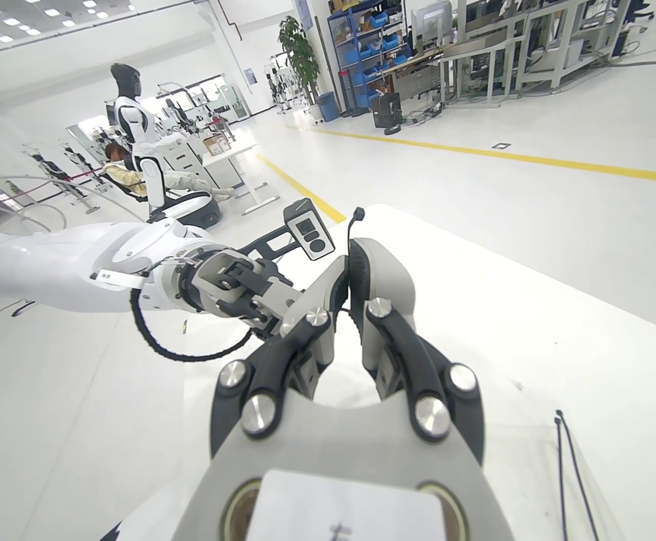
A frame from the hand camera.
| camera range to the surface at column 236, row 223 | 2.5m |
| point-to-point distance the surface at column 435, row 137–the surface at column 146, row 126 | 3.0m |
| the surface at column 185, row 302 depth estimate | 0.2m |
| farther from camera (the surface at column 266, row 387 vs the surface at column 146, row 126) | the surface at column 146, row 126 |
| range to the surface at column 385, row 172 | 2.5m |
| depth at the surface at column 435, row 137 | 2.8m |
